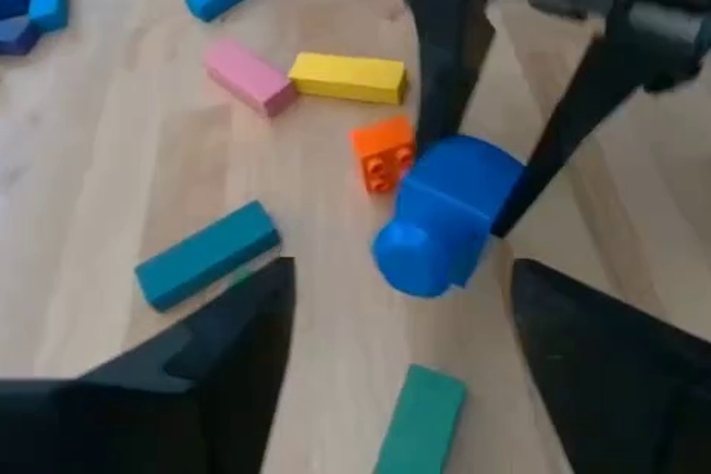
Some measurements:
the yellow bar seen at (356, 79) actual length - 0.075 m.
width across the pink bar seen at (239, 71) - 0.028 m.
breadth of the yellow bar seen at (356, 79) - 0.026 m.
